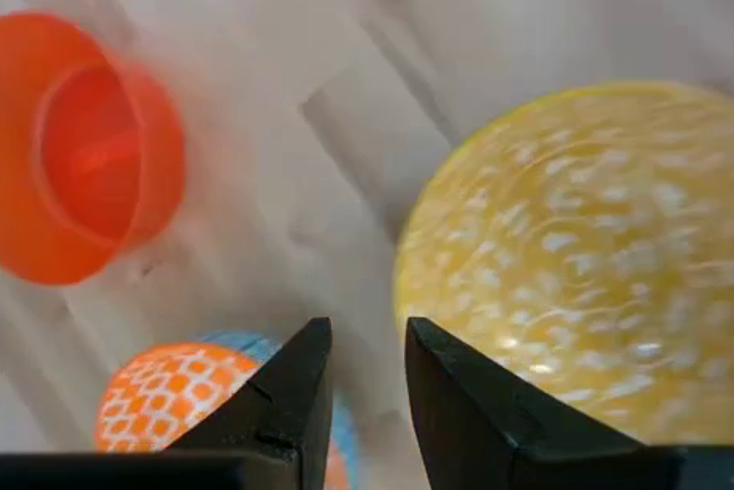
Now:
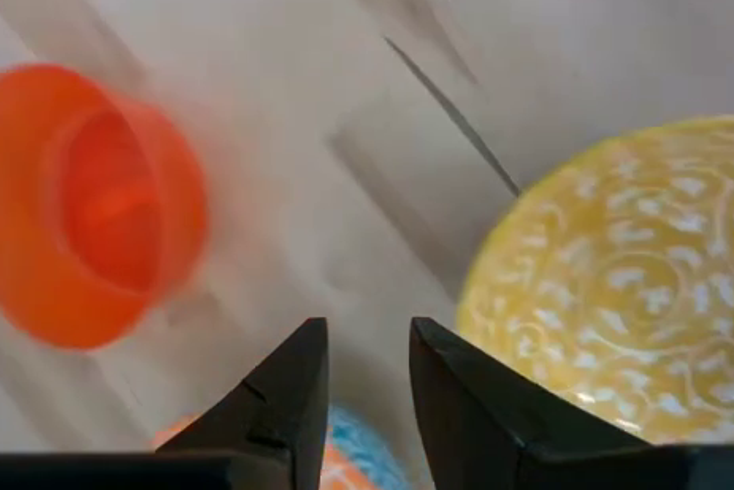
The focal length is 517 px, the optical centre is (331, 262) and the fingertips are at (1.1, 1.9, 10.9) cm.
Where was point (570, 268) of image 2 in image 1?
[509, 230]
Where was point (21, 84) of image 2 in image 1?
[18, 31]
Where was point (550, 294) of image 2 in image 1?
[490, 254]
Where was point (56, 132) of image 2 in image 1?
[48, 81]
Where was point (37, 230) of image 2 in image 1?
[22, 176]
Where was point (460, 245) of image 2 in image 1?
[409, 201]
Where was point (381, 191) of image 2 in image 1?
[346, 155]
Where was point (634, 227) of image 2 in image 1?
[567, 194]
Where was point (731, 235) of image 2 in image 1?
[650, 205]
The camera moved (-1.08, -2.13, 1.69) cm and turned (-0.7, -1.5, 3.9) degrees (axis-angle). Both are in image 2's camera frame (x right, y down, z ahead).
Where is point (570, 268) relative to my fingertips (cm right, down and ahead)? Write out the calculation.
In image 1: (509, 230)
Lens distortion: small
With the camera's turn undone = (509, 230) rotated by (0.7, 1.5, -3.9) degrees = (522, 211)
Disparity in y = 211 - 268 = -57 px
Pixels from centre = 211 - 262 = -51 px
Depth = (focal length * move down - pixels from centre * move ahead) / disparity = (517 * (-2.13) - (-51) * 1.69) / (-57) = (-1101.21 - (-86.19)) / (-57) = -1015.02 / (-57) = 17.8 cm
Right of the camera = (x - centre x) * depth / focal length = (570 - 331) * 17.8 / 517 = 8.2 cm
Down from the camera = (y - centre y) * depth / focal length = (268 - 262) * 17.8 / 517 = 0.2 cm
Offset = (right, down, depth) - fingertips = (8.2, 0.2, 17.8) - (1.1, 1.9, 10.9) = (7.1, -1.7, 6.9) cm
Between the fingers? no
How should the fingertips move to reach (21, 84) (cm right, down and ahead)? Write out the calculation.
In image 1: (18, 31)
Lens distortion: small
With the camera's turn undone = (18, 31) rotated by (0.7, 1.5, -3.9) degrees = (20, 48)
Disparity in y = 48 - 84 = -36 px
Pixels from centre = 48 - 262 = -214 px
Depth = (focal length * move down - pixels from centre * move ahead) / disparity = (517 * (-2.13) - (-214) * 1.69) / (-36) = (-1101.21 - (-361.66)) / (-36) = -739.55 / (-36) = 20.5 cm
Right of the camera = (x - centre x) * depth / focal length = (21 - 331) * 20.5 / 517 = -12.3 cm
Down from the camera = (y - centre y) * depth / focal length = (84 - 262) * 20.5 / 517 = -7.1 cm
Offset = (right, down, depth) - fingertips = (-12.3, -7.1, 20.5) - (1.1, 1.9, 10.9) = (-13.4, -9.0, 9.6) cm
Between the fingers? no
